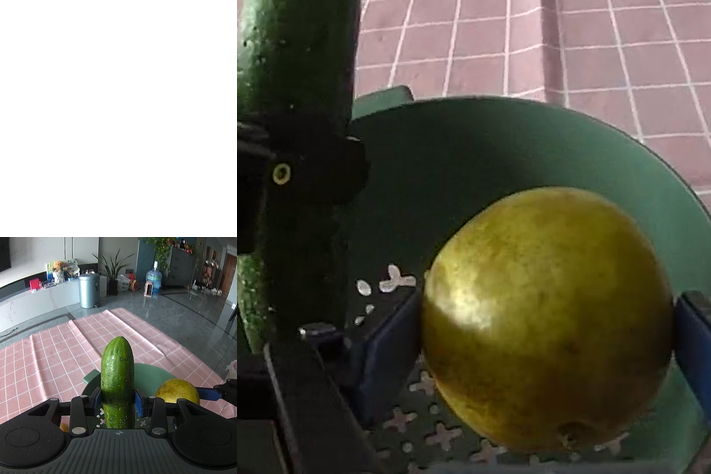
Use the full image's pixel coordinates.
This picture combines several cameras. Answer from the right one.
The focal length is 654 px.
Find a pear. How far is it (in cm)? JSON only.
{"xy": [546, 314], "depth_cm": 11.4}
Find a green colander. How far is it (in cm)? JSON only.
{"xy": [561, 136], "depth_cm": 26.2}
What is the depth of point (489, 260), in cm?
12.2
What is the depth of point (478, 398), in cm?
11.6
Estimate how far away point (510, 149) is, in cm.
27.2
